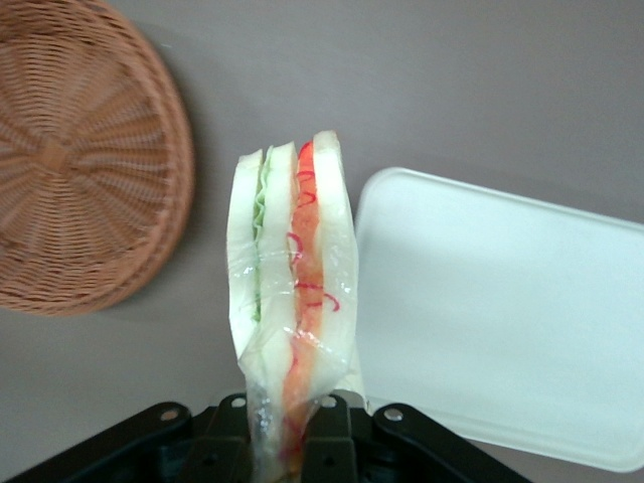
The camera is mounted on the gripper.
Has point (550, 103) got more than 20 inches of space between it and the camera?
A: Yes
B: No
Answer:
B: No
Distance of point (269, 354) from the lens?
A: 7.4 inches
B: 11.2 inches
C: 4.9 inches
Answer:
C: 4.9 inches
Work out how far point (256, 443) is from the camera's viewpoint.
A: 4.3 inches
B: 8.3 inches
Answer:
A: 4.3 inches
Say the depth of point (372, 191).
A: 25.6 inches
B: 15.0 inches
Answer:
B: 15.0 inches
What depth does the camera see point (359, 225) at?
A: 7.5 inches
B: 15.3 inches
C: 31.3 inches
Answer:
B: 15.3 inches
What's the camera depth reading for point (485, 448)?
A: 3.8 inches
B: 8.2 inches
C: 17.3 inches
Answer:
C: 17.3 inches
